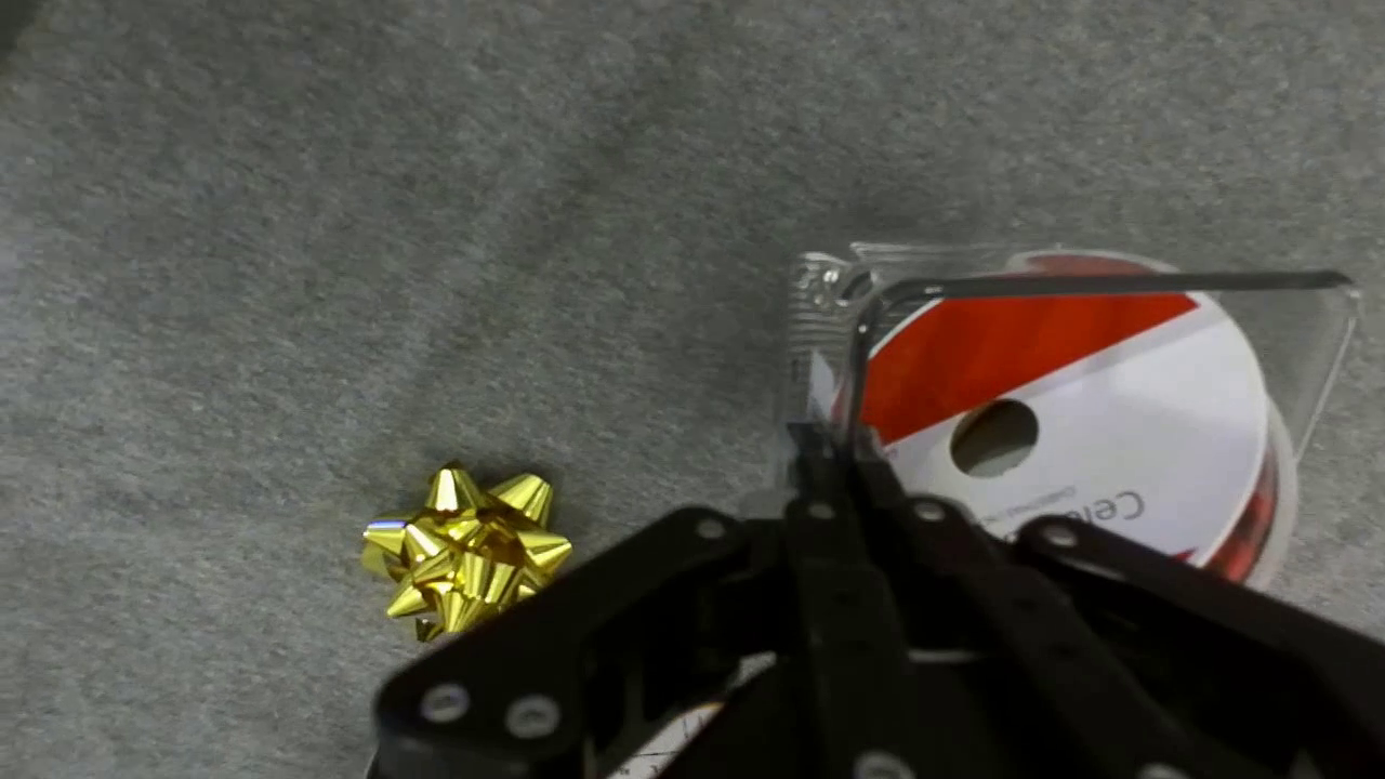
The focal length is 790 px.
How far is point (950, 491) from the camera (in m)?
0.174
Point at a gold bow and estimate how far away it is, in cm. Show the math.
Pixel: (469, 553)
Opposite edges: (394, 580), (552, 495)
Size in pixels = √((552 − 394)² + (580 − 495)²) = 179 px
Physical size ≈ 6.0 cm
Distance = focal length × physical size ÷ size in pixels = 790 × 6.0 ÷ 179 = 26.5 cm
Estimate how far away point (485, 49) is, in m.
0.229
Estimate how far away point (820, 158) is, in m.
0.248
